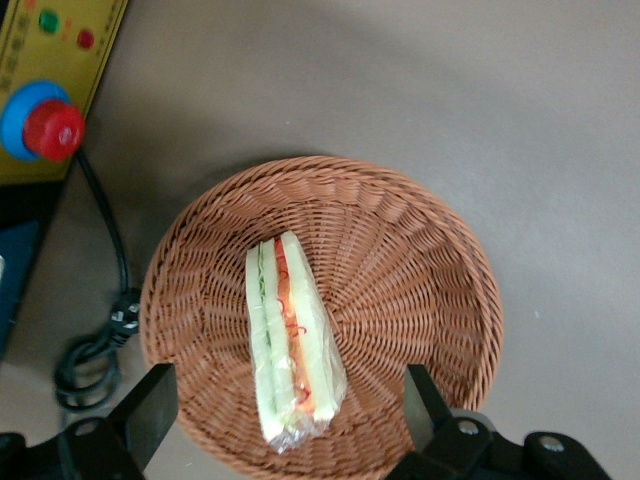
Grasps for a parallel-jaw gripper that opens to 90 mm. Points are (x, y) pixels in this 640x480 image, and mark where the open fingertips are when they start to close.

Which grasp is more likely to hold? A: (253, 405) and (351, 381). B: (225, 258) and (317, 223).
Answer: A

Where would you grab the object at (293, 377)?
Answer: [[241, 379], [341, 352]]

